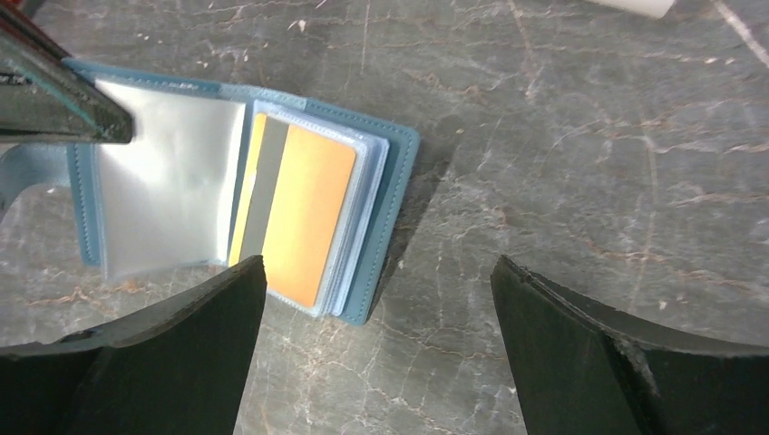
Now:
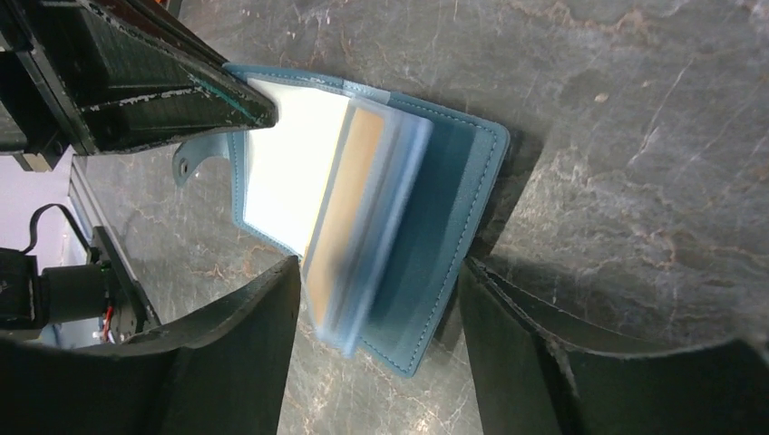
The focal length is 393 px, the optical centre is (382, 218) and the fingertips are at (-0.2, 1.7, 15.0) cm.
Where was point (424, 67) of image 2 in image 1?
[338, 103]
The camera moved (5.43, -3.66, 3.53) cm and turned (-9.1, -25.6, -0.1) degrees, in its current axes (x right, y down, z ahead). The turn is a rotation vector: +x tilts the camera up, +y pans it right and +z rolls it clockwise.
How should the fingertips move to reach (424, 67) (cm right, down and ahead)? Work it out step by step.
In image 1: (338, 103)
Lens distortion: small
Without the rotation = (338, 103) rotated by (9.1, 25.6, 0.1) degrees = (523, 22)
Parallax in x = 523 − 424 = 99 px
Pixels from centre = 523 − 382 = 141 px
Depth = (focal length × move right − pixels from centre × move ahead) ÷ parallax = (393 × 5.43 − 141 × 3.53) ÷ 99 = (2133.99 − 497.73) ÷ 99 = 1636.26 ÷ 99 = 16.5 cm
Right of the camera = (x − centre x) × depth ÷ focal length = (424 − 382) × 16.5 ÷ 393 = 1.8 cm
Down from the camera = (y − centre y) × depth ÷ focal length = (67 − 218) × 16.5 ÷ 393 = -6.3 cm
Offset = (right, down, depth) − fingertips = (1.8, -6.3, 16.5) − (-0.2, 1.7, 15.0) = (2.0, -8.0, 1.5) cm
Is that point where the fingertips would close? no
